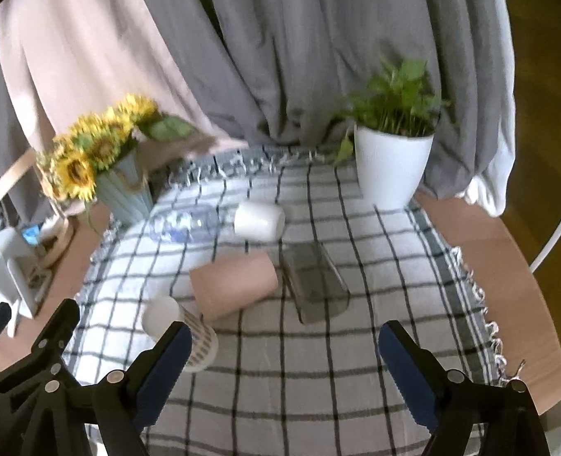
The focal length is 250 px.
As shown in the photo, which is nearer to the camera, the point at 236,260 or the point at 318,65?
the point at 236,260

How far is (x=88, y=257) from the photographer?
46.7 centimetres

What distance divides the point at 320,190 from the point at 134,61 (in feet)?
1.60

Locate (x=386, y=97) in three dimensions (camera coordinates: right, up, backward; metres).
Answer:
(0.154, 0.195, -0.315)

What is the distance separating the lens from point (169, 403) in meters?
0.24

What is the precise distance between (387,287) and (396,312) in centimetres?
4.1

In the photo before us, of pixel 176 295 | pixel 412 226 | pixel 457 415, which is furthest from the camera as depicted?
pixel 412 226

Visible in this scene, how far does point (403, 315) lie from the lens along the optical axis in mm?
290

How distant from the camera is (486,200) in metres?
0.41

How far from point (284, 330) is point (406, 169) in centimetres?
30.9

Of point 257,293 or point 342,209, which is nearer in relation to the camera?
point 257,293

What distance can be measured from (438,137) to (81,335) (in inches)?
30.47

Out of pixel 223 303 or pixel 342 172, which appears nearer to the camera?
pixel 223 303

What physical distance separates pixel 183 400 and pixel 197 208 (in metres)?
0.29

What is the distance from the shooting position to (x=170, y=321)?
23.1cm

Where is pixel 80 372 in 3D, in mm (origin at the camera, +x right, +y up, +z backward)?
(-331, -224, -265)

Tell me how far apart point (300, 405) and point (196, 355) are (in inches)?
5.27

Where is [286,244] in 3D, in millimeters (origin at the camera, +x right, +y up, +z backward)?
(9, -26, -409)

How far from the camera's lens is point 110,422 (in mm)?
42

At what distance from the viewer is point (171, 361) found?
3.31 inches

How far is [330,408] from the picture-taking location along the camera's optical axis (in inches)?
8.80

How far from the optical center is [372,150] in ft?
1.21

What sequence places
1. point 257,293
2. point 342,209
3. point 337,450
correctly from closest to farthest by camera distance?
point 337,450 → point 257,293 → point 342,209
